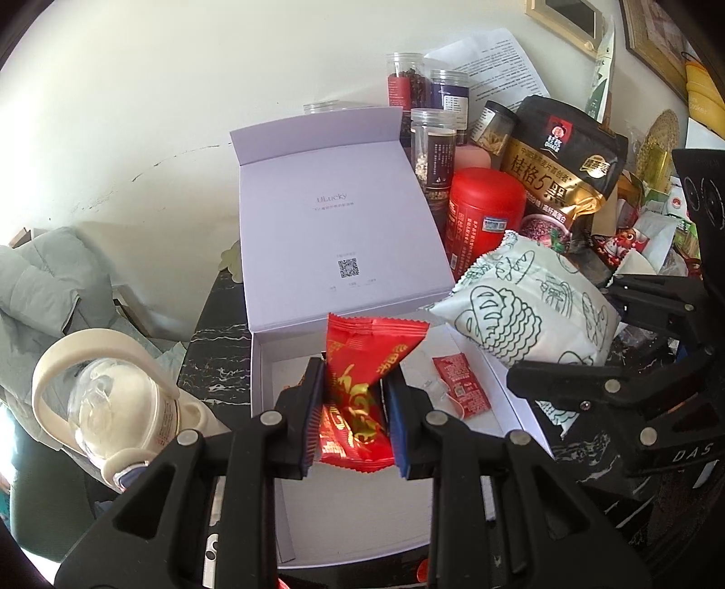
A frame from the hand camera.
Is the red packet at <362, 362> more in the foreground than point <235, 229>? yes
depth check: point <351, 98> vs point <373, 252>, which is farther point <351, 98>
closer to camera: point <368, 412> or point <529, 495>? point <529, 495>
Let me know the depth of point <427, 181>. 0.332 m
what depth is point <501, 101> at 0.344 m
